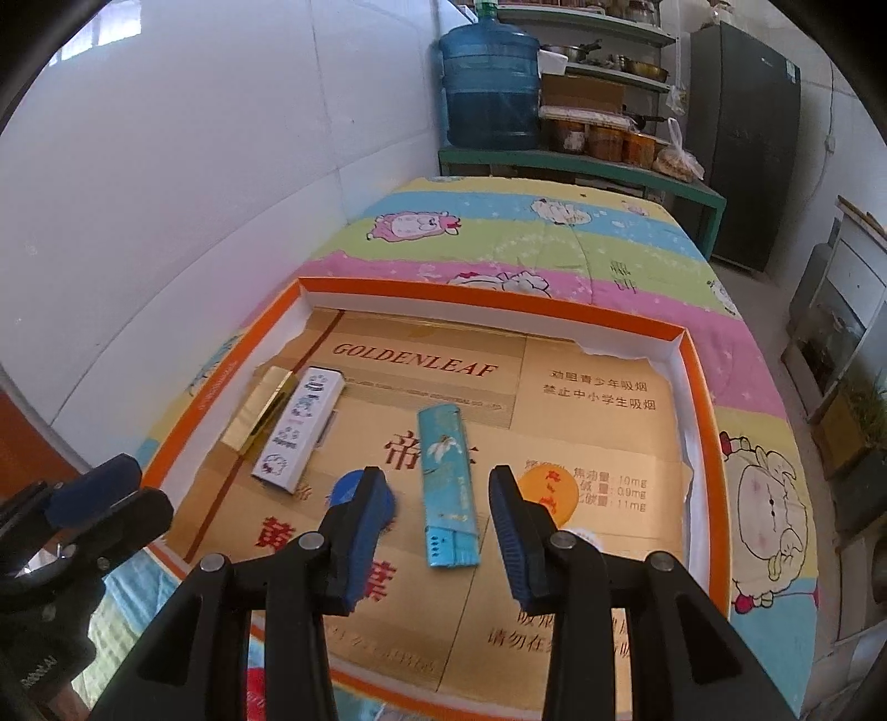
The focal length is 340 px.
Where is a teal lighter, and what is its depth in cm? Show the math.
Pixel: (448, 488)
Edge pixels: (422, 487), (472, 484)
Apparent size = √((472 - 422)² + (487 - 484)²) = 50 px
True size ≈ 2.3 cm
Distance = focal length · true size / apparent size = 340 · 2.3 / 50 = 15.6 cm
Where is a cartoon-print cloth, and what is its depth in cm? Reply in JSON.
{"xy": [554, 260], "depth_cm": 31.3}
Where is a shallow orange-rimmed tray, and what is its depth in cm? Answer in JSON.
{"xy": [699, 388], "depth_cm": 15.8}
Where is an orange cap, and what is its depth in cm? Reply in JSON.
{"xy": [546, 493], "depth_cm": 14.3}
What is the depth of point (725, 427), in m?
0.171
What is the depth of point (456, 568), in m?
0.137
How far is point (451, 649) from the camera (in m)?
0.113
